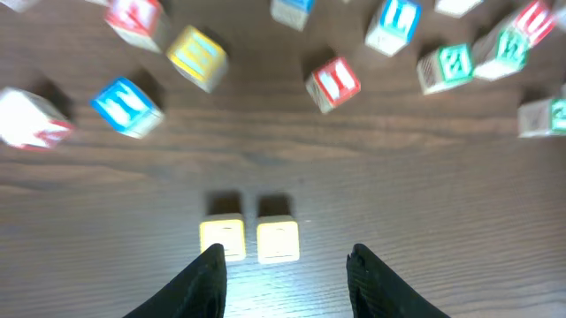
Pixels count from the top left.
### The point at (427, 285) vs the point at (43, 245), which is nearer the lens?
The point at (43, 245).

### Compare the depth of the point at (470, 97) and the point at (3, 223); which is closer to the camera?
The point at (3, 223).

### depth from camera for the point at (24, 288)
~21.9 centimeters.

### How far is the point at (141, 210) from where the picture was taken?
~23.3 centimeters.

